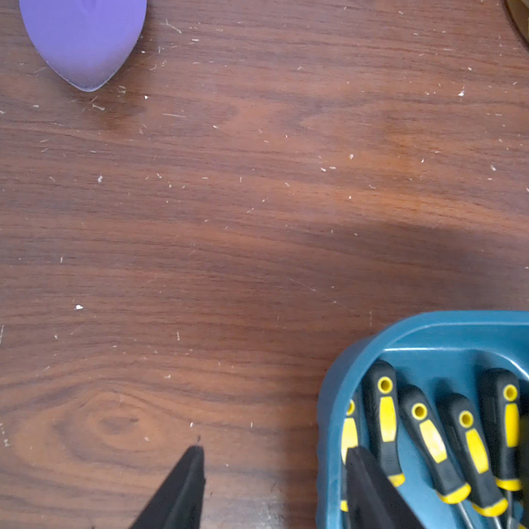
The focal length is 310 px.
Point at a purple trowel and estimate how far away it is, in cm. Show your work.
Position in the image: (83, 18)
Edges: (29, 36), (138, 36)
Size in the image = 138 - 29 = 109 px
Real size ≈ 6.0 cm
Depth = focal length * real size / size in the image = 310 * 6.0 / 109 = 17.1 cm
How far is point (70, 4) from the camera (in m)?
0.183
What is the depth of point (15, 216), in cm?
17.4
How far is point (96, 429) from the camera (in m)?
0.165
